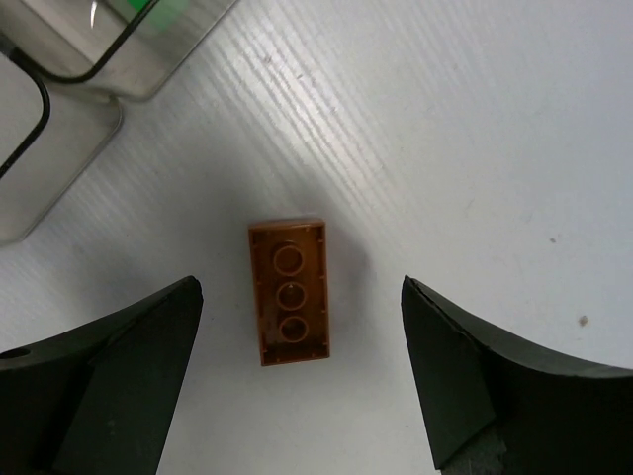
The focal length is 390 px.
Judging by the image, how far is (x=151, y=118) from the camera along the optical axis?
151mm

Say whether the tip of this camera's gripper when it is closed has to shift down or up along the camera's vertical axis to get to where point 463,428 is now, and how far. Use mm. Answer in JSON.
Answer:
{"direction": "down", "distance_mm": 26}

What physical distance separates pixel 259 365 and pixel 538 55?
0.627 feet

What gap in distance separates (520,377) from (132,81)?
12.5 centimetres

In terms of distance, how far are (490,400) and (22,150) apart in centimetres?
12.1

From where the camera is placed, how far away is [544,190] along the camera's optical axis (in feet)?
0.62

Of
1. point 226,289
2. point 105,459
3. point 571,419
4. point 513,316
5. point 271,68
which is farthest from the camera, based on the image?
point 513,316

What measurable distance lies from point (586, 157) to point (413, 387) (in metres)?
0.14

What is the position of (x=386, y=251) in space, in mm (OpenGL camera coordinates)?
(33, -4, -183)

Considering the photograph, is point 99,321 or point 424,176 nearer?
point 99,321

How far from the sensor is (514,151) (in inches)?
7.11

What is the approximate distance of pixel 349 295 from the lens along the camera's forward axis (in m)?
0.19

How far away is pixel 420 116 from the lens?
168 mm

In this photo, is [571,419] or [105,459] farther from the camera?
[105,459]

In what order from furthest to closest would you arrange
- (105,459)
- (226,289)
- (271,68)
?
(226,289), (271,68), (105,459)

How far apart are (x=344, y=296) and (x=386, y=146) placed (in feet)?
0.23

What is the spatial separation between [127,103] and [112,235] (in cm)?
5.3

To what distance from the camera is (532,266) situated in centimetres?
20.0

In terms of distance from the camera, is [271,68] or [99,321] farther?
[271,68]

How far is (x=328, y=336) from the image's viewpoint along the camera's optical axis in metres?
0.18

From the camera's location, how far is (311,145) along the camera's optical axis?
6.45 inches

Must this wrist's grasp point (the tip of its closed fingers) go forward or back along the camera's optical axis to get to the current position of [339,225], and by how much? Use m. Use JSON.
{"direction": "forward", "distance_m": 0.026}

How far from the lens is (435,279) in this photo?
19.2cm

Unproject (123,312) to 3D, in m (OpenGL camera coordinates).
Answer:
(-0.053, -0.019, -0.106)

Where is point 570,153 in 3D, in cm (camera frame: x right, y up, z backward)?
(12.3, 4.3, -18.6)

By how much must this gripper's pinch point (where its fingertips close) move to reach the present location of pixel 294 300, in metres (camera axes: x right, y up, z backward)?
(-0.004, -0.009, -0.022)

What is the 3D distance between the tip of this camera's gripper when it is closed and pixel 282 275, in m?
0.02
